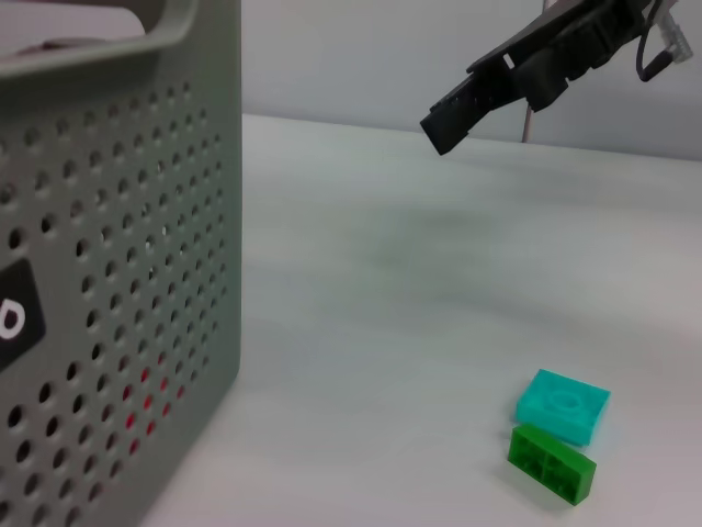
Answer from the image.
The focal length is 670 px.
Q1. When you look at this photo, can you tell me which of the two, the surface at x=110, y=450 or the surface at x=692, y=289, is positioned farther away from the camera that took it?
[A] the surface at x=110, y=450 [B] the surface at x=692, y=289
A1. [B] the surface at x=692, y=289

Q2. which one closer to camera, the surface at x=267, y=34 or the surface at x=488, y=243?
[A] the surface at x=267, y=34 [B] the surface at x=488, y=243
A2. [B] the surface at x=488, y=243

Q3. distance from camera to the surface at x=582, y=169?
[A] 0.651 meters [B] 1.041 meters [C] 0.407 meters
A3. [A] 0.651 meters

